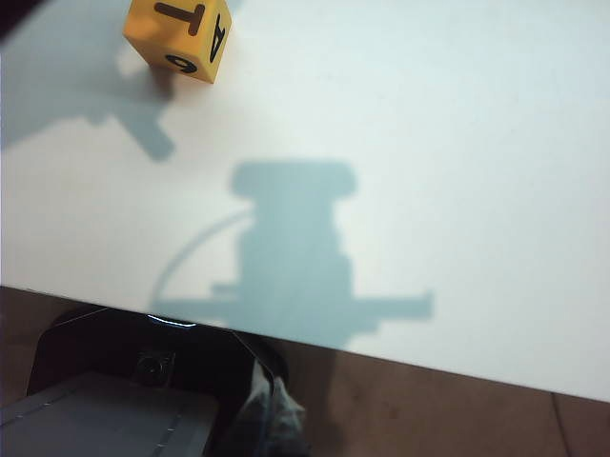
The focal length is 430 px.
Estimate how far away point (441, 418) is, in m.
1.116
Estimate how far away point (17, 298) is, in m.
1.065
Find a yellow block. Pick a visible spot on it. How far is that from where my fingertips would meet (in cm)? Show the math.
Where the fingertips would meet: pixel (270, 395), depth ~ 9.6 cm
Yellow block: pixel (178, 35), depth ~ 27.6 cm
Forward = object depth - fingertip depth = 27.6 - 9.6 = 18.0 cm
Right of the fingertips ~ -7.5 cm
Down from the fingertips ~ -15.8 cm
Distance = sqrt(forward**2 + right**2 + down**2) = sqrt(18.0**2 + (-7.5)**2 + (-15.8)**2) = 25.1 cm
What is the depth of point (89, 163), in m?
0.322
